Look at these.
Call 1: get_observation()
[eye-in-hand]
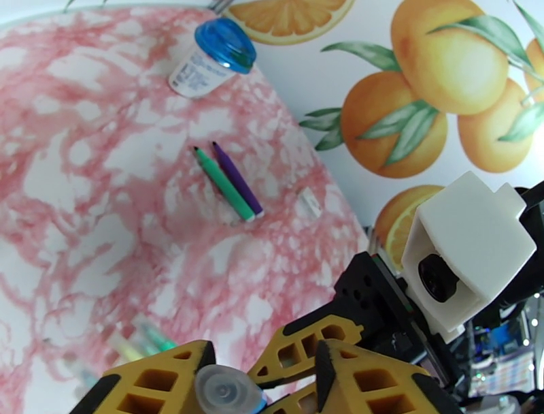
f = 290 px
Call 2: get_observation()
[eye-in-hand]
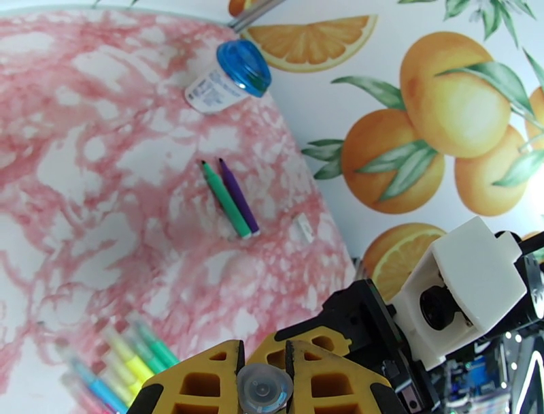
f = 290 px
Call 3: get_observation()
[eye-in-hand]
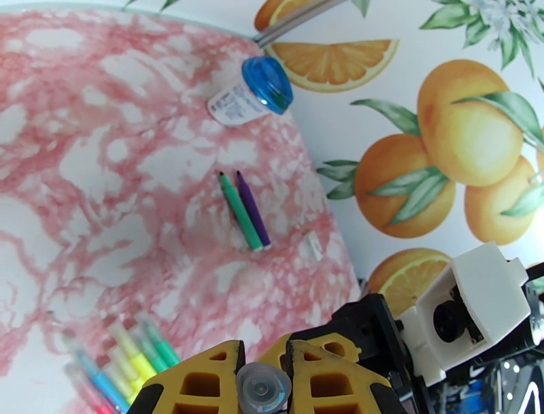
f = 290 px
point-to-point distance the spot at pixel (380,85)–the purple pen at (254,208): 45.0 centimeters
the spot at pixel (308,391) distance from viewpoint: 6.0 centimeters
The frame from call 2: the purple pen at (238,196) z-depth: 40.9 centimeters
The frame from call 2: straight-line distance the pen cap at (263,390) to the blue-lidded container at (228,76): 35.7 centimeters
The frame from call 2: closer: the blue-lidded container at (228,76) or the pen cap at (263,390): the pen cap
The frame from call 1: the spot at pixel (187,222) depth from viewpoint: 31.8 centimeters
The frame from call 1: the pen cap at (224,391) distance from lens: 6.2 centimeters
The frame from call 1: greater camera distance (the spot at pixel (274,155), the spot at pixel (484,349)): the spot at pixel (484,349)
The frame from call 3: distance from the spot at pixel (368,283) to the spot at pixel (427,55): 63.1 centimeters
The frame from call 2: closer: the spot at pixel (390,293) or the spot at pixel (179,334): the spot at pixel (179,334)
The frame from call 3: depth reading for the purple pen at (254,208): 42.3 centimeters
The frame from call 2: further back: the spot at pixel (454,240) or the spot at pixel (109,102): the spot at pixel (109,102)
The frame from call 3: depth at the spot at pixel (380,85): 59.9 centimeters
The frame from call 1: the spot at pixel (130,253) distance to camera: 25.2 centimeters
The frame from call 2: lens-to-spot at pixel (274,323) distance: 40.2 centimeters
